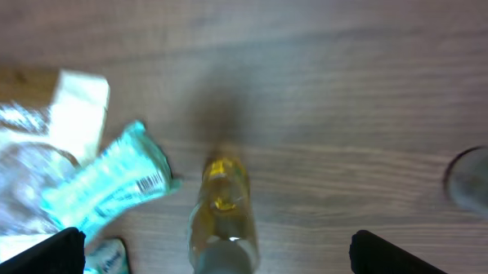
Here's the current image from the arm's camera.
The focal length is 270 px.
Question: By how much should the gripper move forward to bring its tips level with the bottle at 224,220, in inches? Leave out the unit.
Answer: 2.1

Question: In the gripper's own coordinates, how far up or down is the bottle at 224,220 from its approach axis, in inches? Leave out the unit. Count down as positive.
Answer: 1.4

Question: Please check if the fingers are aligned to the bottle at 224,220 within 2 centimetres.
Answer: No.

